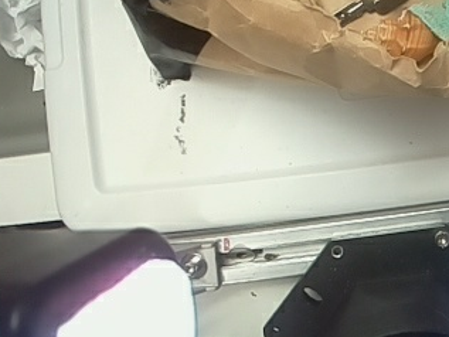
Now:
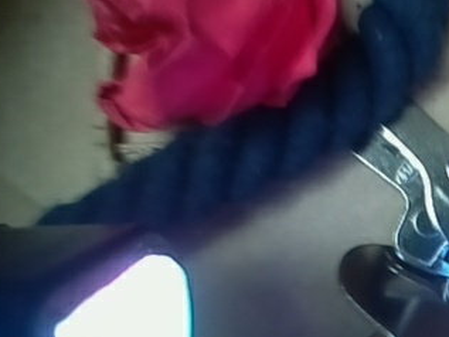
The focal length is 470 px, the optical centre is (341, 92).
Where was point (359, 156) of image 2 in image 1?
out of view
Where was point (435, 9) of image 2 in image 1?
out of view
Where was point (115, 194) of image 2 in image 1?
out of view
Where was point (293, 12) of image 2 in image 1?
out of view
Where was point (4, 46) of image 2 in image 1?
out of view
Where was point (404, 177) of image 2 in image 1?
out of view
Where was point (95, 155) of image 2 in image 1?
out of view
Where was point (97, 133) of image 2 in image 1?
out of view
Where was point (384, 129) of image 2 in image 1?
out of view
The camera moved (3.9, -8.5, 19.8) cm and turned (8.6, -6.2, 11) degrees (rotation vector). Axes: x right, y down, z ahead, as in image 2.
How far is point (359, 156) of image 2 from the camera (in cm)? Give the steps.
Match in image 1: out of view, so can't triangulate
Depth by eye ≈ 10.1 cm
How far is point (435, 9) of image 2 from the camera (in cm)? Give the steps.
Match in image 1: out of view, so can't triangulate
Depth by eye ≈ 9.0 cm
